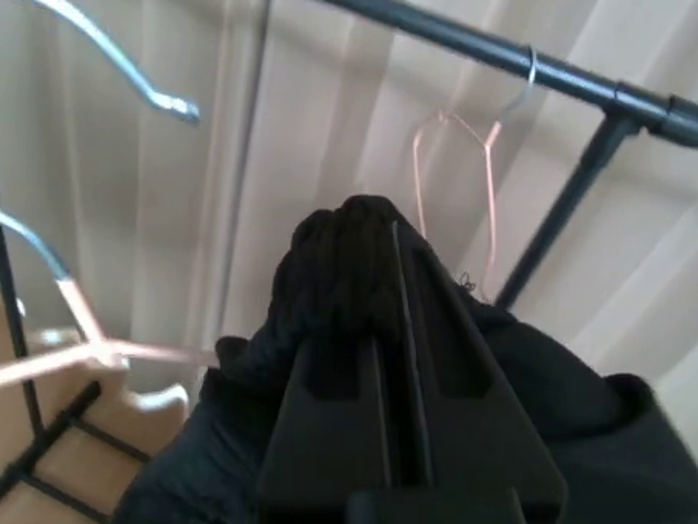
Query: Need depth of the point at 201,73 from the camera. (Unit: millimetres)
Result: I'd say 819 millimetres.
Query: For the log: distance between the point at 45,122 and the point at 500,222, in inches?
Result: About 35.4 inches apart.
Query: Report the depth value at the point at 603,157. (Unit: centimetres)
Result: Looks like 45.5 centimetres.
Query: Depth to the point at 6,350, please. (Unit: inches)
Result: Close to 51.9 inches.
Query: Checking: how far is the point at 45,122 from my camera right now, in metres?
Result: It's about 0.985 metres away.
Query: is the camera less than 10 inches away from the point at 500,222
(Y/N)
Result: N
